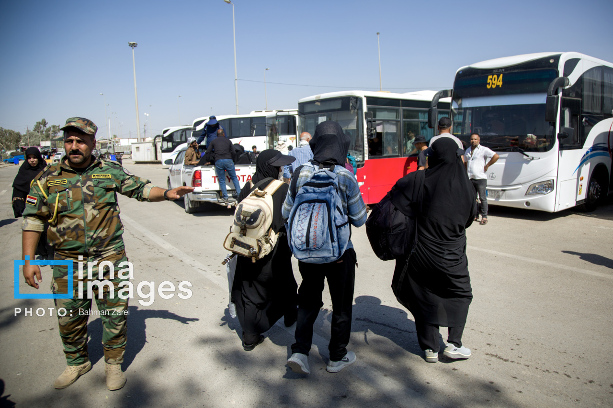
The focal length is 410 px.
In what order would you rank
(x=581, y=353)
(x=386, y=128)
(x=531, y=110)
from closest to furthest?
(x=581, y=353)
(x=531, y=110)
(x=386, y=128)

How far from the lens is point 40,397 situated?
300cm

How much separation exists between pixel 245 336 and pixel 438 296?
5.43 ft

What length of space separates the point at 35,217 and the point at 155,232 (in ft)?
19.3

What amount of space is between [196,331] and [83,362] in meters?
1.03

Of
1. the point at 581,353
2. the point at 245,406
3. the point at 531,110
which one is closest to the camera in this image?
the point at 245,406

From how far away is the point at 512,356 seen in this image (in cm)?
341

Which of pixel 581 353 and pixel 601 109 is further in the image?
pixel 601 109

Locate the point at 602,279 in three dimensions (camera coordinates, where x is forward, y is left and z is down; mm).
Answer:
(5258, -3782, 966)

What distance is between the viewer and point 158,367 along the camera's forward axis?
338 cm

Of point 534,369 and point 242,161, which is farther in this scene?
point 242,161

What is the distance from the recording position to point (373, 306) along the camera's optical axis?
179 inches

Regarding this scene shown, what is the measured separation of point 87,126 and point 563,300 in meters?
5.03

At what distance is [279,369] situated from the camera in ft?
10.9

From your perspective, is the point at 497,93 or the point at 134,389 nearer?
the point at 134,389

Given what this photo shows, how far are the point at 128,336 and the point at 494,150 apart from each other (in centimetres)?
816

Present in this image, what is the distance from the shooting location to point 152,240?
25.9 ft

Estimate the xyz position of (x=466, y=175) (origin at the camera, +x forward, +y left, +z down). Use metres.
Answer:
(3.20, -1.24, -0.22)

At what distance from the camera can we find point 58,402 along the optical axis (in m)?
2.94

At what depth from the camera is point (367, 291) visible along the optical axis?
5.00 meters

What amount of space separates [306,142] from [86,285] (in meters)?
6.44

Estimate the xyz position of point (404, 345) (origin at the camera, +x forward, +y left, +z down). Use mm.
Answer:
(3658, -874, 1255)

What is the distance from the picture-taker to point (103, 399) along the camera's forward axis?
2.97 meters
